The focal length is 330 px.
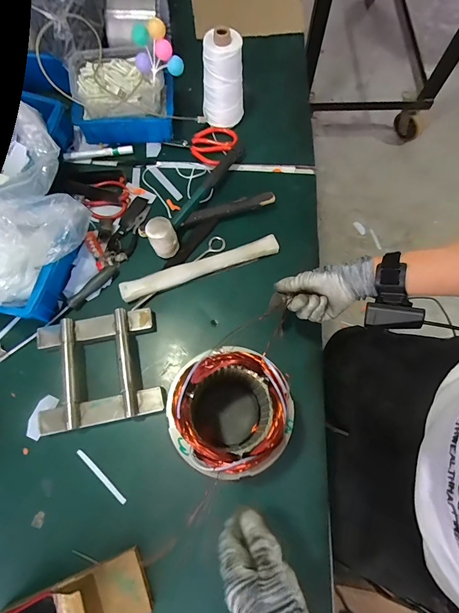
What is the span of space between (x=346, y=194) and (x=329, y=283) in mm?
1192

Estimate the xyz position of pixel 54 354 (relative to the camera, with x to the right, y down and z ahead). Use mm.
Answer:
(-300, 82, 573)

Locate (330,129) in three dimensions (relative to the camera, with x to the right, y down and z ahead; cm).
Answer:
(46.5, -81.1, 153.3)

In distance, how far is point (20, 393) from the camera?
1.844 ft

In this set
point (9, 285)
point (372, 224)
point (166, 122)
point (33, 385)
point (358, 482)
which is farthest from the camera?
point (372, 224)

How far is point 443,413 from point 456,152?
1735 mm

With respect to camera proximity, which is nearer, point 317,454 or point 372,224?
point 317,454

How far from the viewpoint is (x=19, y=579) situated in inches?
18.83

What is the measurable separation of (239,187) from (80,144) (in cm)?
35.1

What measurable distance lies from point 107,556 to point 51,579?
8.2 centimetres

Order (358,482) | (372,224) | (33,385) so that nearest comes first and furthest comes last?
1. (358,482)
2. (33,385)
3. (372,224)

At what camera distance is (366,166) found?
1525 mm

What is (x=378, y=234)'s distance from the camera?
55.76 inches

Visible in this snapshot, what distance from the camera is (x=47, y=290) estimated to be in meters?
0.575

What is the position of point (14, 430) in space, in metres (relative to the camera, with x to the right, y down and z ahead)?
(-0.353, 0.203, 0.548)

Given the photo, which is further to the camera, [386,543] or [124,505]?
[124,505]

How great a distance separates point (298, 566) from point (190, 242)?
544mm

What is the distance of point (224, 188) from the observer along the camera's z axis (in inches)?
26.35

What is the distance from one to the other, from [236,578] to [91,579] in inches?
11.57

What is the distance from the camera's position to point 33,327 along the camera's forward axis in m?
0.594

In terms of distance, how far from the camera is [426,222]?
1.447m

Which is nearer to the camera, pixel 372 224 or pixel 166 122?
pixel 166 122

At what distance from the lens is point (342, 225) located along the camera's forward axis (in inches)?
56.90
